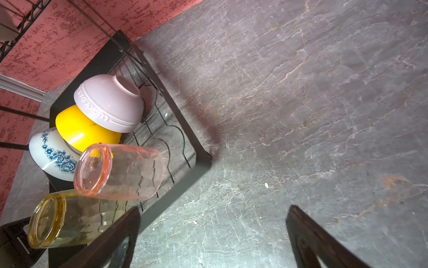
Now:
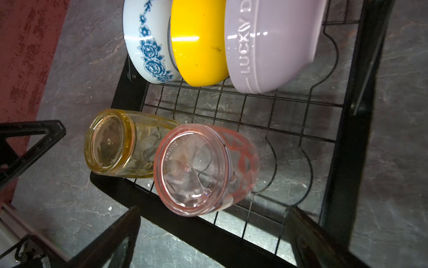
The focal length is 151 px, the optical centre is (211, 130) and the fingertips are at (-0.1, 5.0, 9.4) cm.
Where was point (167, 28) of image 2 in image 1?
[63, 141]
